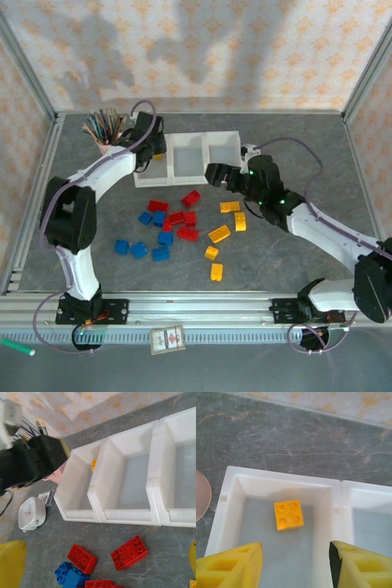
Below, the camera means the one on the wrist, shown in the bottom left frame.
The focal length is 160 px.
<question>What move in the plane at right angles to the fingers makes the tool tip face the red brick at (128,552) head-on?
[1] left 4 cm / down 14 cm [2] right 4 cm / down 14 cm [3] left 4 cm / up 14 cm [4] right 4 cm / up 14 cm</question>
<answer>2</answer>
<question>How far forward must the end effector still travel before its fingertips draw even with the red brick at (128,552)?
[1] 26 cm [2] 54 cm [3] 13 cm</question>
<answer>3</answer>
